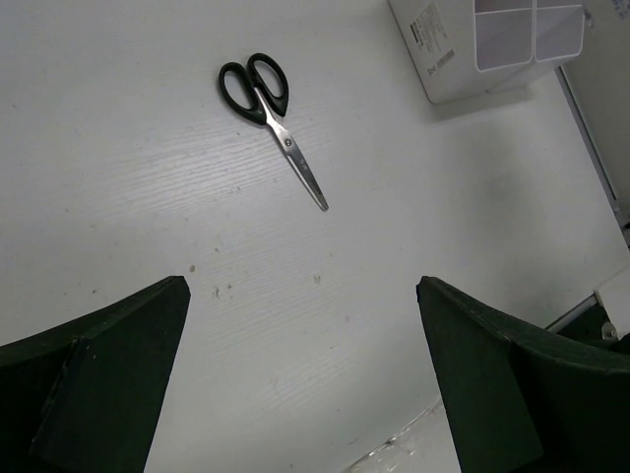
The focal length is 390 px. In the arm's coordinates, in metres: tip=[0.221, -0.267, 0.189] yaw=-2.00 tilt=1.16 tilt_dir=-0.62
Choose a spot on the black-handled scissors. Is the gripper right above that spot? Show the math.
Black-handled scissors: pixel (268, 105)
Going straight down, the gripper lands at: (224, 310)
Offset right in the image ≈ 0.029 m
Offset up in the image ≈ 0.185 m
Image right, in the arm's axes = (cos(yaw), sin(yaw)) = (cos(-2.00), sin(-2.00)) = (-0.416, -0.909)
Image up, in the arm's axes = (-sin(yaw), cos(yaw)) = (0.909, -0.416)
Move = offset right × image right + offset up × image up = 0.029 × (-0.416, -0.909) + 0.185 × (0.909, -0.416) = (0.156, -0.103) m
Goal = tip + move = (0.221, -0.267) + (0.156, -0.103) = (0.377, -0.370) m
Length of the move = √(0.156² + (-0.103)²) = 0.187 m
Lined up (within 0.02 m)? 0.187 ≥ 0.02, so no
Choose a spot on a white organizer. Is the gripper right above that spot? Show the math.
White organizer: pixel (471, 46)
Going straight down, the gripper lands at: (224, 310)
Offset right in the image ≈ 0.209 m
Offset up in the image ≈ 0.250 m
Image right, in the arm's axes = (cos(yaw), sin(yaw)) = (cos(-2.00), sin(-2.00)) = (-0.416, -0.909)
Image up, in the arm's axes = (-sin(yaw), cos(yaw)) = (0.909, -0.416)
Move = offset right × image right + offset up × image up = 0.209 × (-0.416, -0.909) + 0.250 × (0.909, -0.416) = (0.140, -0.294) m
Goal = tip + move = (0.221, -0.267) + (0.140, -0.294) = (0.361, -0.561) m
Length of the move = √(0.140² + (-0.294)²) = 0.326 m
Lined up (within 0.02 m)? 0.326 ≥ 0.02, so no
